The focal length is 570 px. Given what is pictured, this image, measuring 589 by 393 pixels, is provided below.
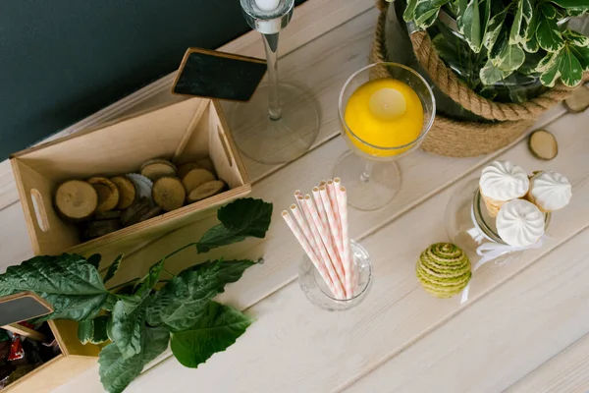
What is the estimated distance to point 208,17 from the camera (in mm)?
909

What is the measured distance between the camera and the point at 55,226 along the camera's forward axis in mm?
833

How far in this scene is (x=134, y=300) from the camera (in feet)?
2.24

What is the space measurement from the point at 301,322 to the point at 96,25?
1.73 feet

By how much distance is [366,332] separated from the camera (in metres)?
0.88

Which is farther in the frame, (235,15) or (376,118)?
(235,15)

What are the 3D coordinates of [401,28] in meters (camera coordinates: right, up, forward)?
(0.16, 0.24, 0.83)

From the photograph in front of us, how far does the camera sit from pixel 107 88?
932 millimetres

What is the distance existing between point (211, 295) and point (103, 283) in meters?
0.14

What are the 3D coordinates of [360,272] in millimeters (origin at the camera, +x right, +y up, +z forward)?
(101, -116, 870)

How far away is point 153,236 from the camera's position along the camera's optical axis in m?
0.92

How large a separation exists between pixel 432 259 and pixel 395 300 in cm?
10

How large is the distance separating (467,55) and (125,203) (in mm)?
565

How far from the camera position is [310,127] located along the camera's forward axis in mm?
984

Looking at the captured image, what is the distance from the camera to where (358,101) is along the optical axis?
783 mm

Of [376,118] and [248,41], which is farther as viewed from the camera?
[248,41]

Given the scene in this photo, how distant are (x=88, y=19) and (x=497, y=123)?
0.60 meters

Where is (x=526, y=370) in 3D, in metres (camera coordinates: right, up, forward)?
(0.35, -0.27, 0.87)

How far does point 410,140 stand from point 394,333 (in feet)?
1.02

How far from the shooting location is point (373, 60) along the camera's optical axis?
90 cm
